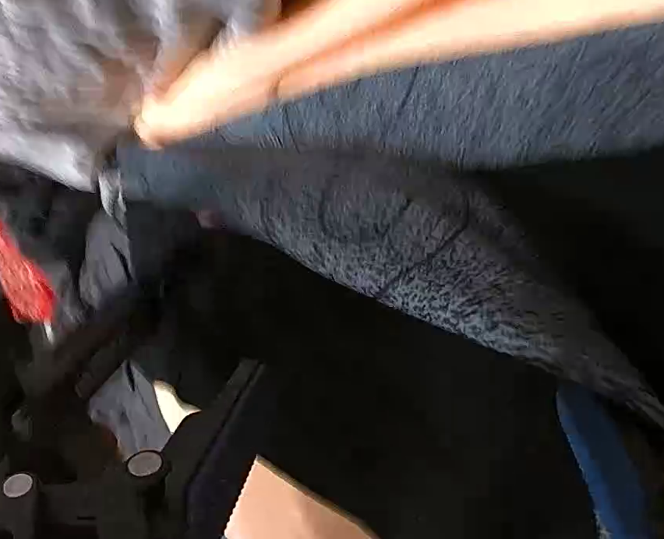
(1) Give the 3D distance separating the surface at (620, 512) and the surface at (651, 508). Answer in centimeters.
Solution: About 0.5 centimeters.
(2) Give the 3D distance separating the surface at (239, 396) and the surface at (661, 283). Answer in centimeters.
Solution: About 11.0 centimeters.
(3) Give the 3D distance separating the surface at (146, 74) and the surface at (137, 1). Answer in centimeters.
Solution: About 7.5 centimeters.
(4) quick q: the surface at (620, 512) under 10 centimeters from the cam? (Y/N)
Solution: Y
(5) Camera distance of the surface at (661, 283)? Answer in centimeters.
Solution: Looks like 10.7 centimeters.
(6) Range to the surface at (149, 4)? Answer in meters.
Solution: That's 0.192 meters.
